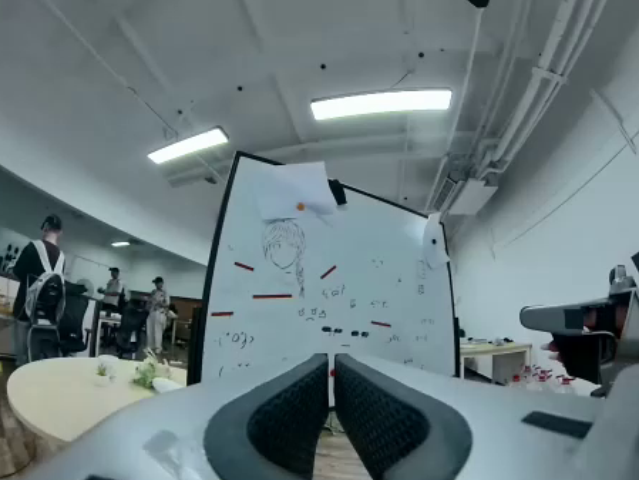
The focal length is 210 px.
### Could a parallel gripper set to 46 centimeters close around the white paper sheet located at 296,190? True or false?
True.

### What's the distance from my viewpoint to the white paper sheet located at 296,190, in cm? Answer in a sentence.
From where the picture was taken, the white paper sheet located at 296,190 is about 77.1 centimeters away.

